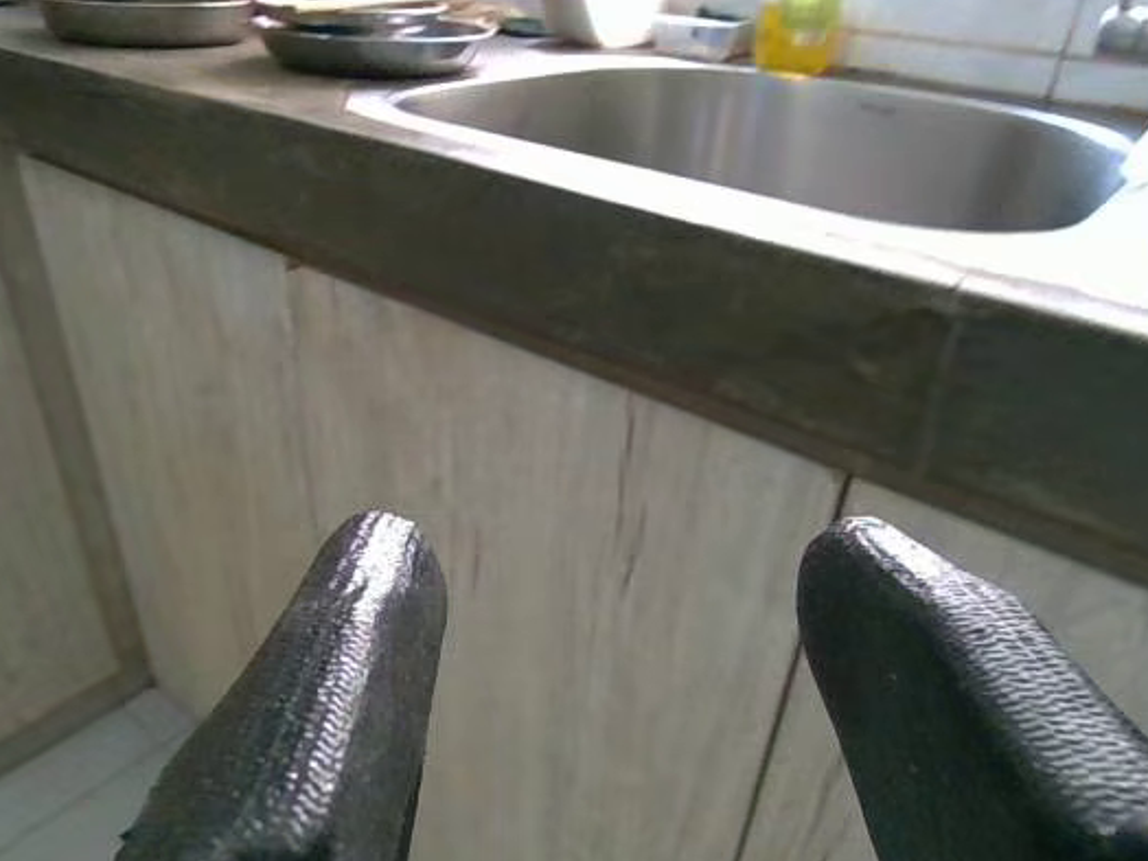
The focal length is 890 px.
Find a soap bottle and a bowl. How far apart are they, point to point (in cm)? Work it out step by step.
Soap bottle: at (800, 14), depth ≈ 78.6 cm
Bowl: at (592, 14), depth ≈ 86.1 cm
Offset across the image ≈ 18.5 cm
Depth offset = 86.1 − 78.6 = 7.5 cm
Total distance = √(offset across the image² + depth offset²) = √(18.5² + 7.5²) = 20.0 cm
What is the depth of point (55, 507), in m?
1.02
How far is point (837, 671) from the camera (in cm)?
9.4
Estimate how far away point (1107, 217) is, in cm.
42.9
